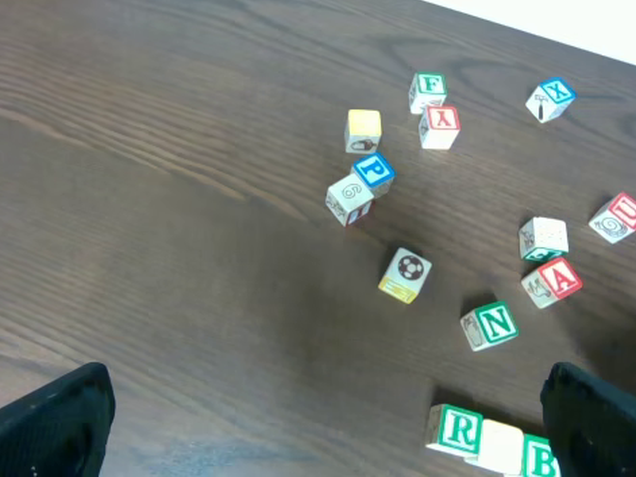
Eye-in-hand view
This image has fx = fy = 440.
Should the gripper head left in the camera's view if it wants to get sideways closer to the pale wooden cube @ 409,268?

no

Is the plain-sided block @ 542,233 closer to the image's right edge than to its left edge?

yes

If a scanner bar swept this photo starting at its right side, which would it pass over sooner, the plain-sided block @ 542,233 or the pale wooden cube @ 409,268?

the plain-sided block

